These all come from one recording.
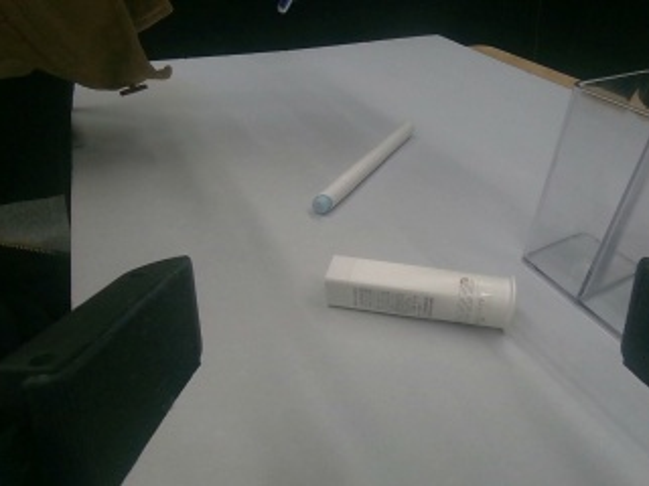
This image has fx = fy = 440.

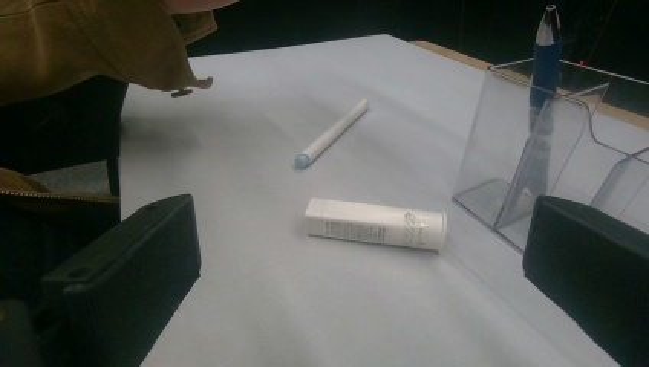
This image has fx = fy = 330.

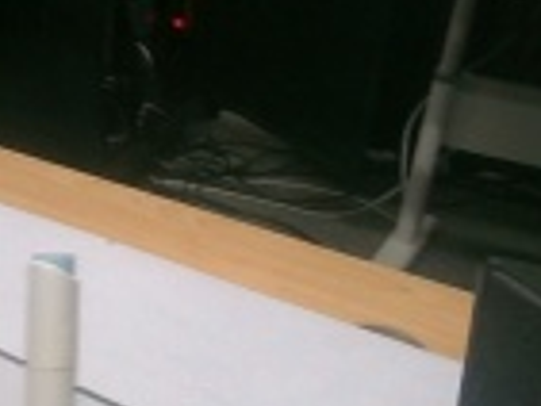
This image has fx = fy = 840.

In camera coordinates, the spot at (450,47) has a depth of 168 cm.
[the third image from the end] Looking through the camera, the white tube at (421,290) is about 20 cm away.
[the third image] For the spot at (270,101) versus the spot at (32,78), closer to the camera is the spot at (32,78).
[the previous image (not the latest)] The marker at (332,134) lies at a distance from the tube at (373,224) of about 14 cm.
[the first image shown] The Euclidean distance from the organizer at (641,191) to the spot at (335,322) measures 14 cm.
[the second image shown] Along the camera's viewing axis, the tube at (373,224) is 21 cm out.
